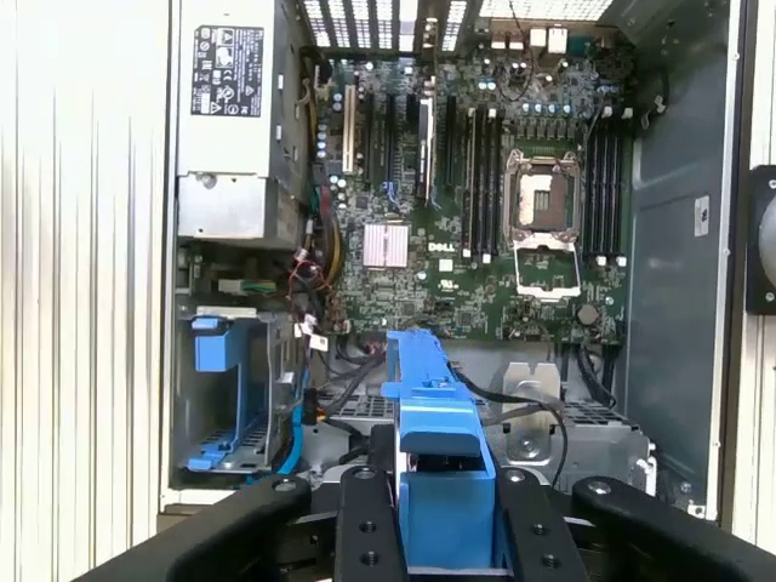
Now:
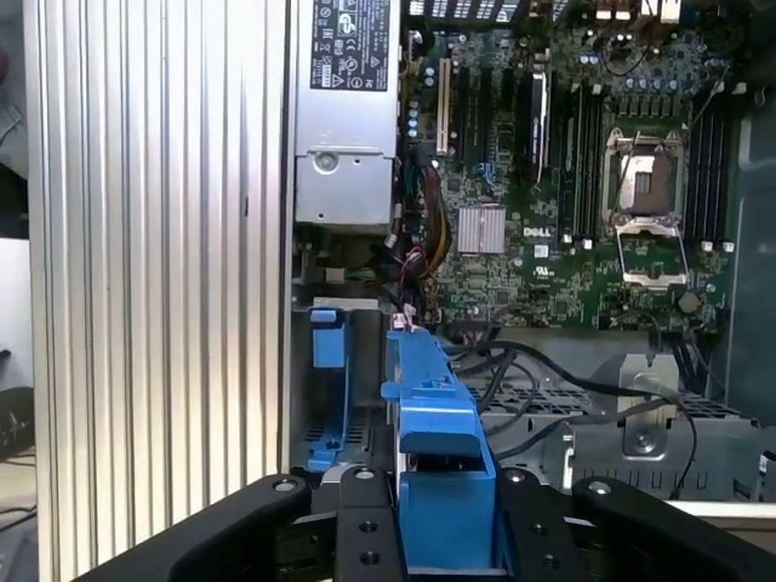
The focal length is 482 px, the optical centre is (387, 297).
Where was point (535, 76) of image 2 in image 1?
[422, 102]
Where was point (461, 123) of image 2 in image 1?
[367, 144]
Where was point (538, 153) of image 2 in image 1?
[426, 172]
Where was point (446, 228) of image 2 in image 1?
[340, 243]
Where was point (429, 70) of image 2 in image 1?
[337, 96]
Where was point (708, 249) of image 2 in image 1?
[603, 263]
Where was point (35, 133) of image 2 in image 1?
out of view
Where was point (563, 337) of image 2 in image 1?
[468, 348]
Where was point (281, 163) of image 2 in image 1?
[164, 182]
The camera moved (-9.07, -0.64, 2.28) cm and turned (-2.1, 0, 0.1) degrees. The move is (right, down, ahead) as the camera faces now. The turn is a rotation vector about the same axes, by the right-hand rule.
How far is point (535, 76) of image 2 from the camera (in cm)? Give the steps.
In image 1: (422, 102)
Lens distortion: small
Corrected for the turn = (422, 102) rotated by (2.1, 0, -0.1) degrees = (422, 81)
Disparity in x = 422 − 535 = -113 px
Pixels from centre = 422 − 387 = 35 px
Depth = (focal length × move right − pixels from centre × move ahead) ÷ disparity = (482 × (-9.07) − 35 × 2.28) ÷ (-113) = (-4371.74 − 79.8) ÷ (-113) = -4451.54 ÷ (-113) = 39.4 cm
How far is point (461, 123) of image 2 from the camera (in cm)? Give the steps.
In image 1: (367, 144)
Lens distortion: small
Corrected for the turn = (367, 144) rotated by (2.1, 0, -0.1) degrees = (366, 124)
Disparity in x = 366 − 461 = -95 px
Pixels from centre = 366 − 387 = -21 px
Depth = (focal length × move right − pixels from centre × move ahead) ÷ disparity = (482 × (-9.07) − (-21) × 2.28) ÷ (-95) = (-4371.74 − (-47.88)) ÷ (-95) = -4323.86 ÷ (-95) = 45.5 cm
